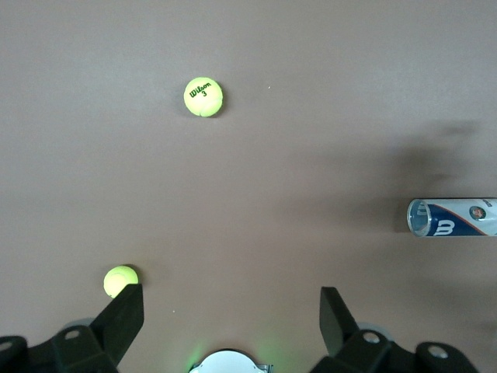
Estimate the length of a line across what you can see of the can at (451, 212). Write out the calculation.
True size ≈ 7.0 cm
Edges: (451, 199), (452, 236)
Size in the image = sqrt((452 - 451)^2 + (236 - 199)^2) = 37 px
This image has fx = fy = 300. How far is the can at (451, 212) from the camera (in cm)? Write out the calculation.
Distance from the camera = focal length * true size / size in the image = 300 * 7.0 / 37 = 56.8 cm
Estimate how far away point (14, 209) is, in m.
0.626
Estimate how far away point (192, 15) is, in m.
0.536
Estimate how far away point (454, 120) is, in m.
0.582
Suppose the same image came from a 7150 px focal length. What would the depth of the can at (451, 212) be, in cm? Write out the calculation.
Distance from the camera = focal length * true size / size in the image = 7150 * 7.0 / 37 = 1352.7 cm
